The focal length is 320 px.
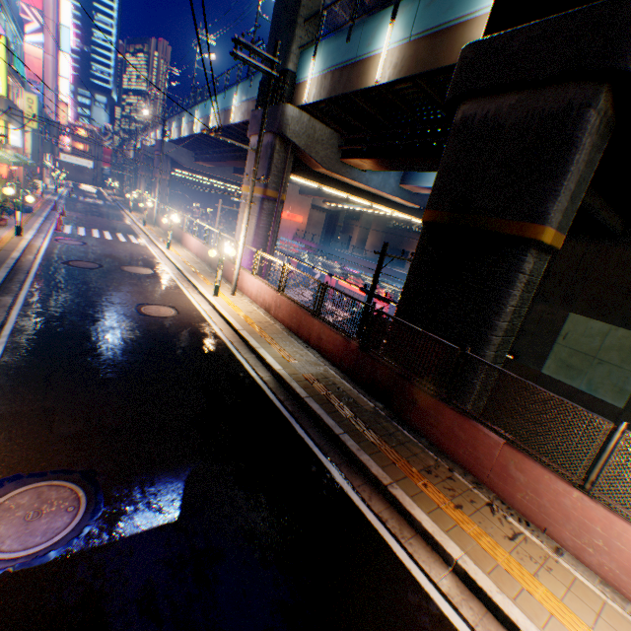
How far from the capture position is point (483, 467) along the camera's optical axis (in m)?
6.07

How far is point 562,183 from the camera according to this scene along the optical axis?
6664mm

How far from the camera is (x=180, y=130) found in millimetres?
35156

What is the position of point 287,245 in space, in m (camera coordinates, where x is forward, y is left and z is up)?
(36.19, 3.22, 8.09)

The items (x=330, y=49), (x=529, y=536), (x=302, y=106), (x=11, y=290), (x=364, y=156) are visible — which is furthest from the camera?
(x=364, y=156)

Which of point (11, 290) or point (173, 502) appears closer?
point (173, 502)

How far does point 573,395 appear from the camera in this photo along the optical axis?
1388 centimetres

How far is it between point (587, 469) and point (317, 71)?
21.3 metres

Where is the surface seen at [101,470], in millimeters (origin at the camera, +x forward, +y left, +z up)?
(4668, 3173, -2298)

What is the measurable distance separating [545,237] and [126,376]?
9827 millimetres

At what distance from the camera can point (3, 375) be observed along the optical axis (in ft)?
20.0

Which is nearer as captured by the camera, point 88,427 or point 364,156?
point 88,427

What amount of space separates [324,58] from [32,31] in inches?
2295

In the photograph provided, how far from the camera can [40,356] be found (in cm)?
696

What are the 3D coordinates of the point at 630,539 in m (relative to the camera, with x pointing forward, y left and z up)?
(4.46, -4.45, -3.17)

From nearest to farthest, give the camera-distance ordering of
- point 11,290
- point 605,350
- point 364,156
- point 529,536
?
point 529,536 < point 11,290 < point 605,350 < point 364,156

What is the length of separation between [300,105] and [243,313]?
1122cm

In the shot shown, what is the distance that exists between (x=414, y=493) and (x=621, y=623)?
2834 millimetres

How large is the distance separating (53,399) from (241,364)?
13.4ft

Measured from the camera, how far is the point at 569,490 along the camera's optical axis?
5023 mm

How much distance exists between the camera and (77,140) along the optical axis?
70562 mm

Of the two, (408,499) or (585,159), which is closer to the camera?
(408,499)

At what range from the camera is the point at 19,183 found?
21.8m
